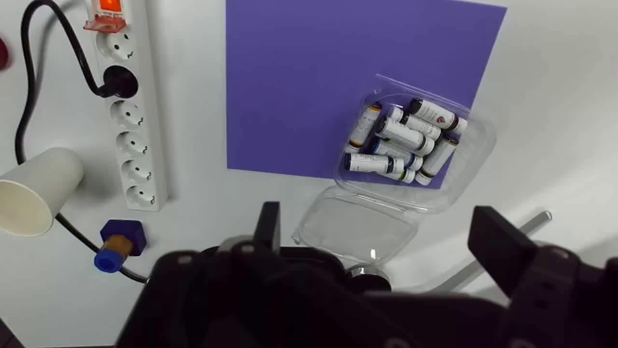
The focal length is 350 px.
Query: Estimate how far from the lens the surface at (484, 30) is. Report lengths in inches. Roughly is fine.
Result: 17 inches
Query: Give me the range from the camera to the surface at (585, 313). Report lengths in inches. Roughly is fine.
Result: 5 inches
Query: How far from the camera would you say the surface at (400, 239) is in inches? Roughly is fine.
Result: 24 inches
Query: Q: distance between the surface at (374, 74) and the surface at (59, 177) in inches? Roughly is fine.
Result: 17 inches
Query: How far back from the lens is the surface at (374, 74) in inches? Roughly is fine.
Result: 18 inches
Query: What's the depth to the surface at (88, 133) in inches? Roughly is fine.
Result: 20 inches
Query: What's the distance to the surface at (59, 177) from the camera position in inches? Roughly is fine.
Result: 18 inches
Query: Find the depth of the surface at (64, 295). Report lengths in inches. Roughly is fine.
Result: 27 inches
